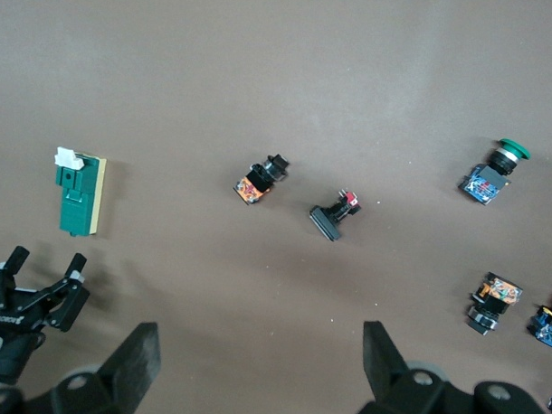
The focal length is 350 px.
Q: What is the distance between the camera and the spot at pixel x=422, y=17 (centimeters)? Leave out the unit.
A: 42.7
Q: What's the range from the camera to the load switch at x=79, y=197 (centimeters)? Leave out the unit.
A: 51.9
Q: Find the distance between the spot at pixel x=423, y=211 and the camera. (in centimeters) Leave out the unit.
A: 46.0
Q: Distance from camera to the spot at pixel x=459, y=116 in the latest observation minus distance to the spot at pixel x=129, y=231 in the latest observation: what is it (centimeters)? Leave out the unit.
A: -11.2
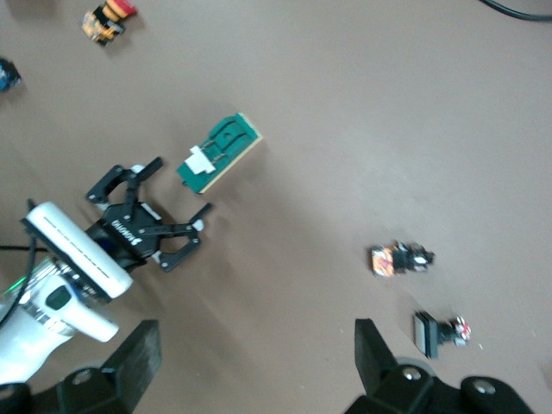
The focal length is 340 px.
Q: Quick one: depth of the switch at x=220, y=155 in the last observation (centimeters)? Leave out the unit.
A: 44.3
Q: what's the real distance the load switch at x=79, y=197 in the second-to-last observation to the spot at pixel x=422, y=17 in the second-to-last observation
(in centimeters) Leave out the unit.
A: 53.0
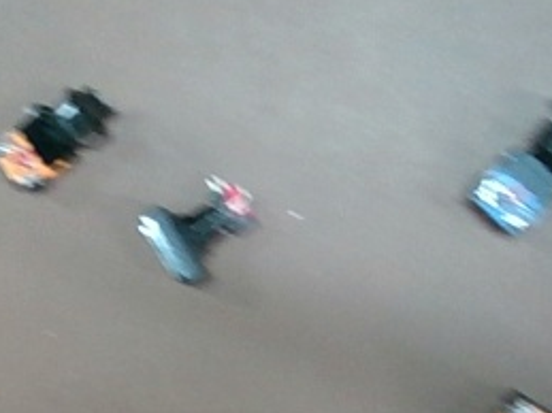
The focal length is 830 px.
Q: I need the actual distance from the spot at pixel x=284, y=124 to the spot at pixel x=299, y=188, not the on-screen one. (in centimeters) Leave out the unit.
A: 4.0
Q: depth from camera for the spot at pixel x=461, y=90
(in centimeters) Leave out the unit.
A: 51.7
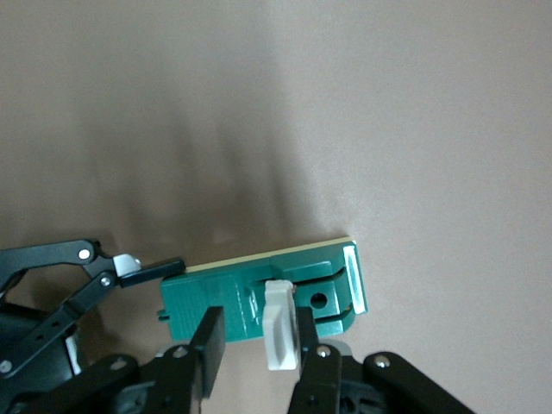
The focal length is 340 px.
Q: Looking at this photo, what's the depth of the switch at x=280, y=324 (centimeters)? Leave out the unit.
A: 15.1
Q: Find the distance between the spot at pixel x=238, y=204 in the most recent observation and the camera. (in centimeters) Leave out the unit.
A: 22.1
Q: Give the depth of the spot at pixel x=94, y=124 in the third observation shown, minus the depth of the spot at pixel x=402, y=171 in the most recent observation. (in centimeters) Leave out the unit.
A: 29.6
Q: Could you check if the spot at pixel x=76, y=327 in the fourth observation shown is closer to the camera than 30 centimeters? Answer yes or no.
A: Yes
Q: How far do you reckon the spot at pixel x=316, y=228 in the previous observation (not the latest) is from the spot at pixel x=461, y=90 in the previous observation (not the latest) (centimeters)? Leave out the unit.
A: 11.6
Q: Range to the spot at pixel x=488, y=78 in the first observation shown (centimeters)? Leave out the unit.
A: 42.3
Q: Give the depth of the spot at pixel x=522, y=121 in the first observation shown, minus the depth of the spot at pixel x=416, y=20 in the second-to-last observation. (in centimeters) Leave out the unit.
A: -9.7
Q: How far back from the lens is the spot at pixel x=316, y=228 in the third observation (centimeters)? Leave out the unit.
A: 52.5
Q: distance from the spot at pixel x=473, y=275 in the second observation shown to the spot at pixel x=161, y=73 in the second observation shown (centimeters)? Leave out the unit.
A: 51.7
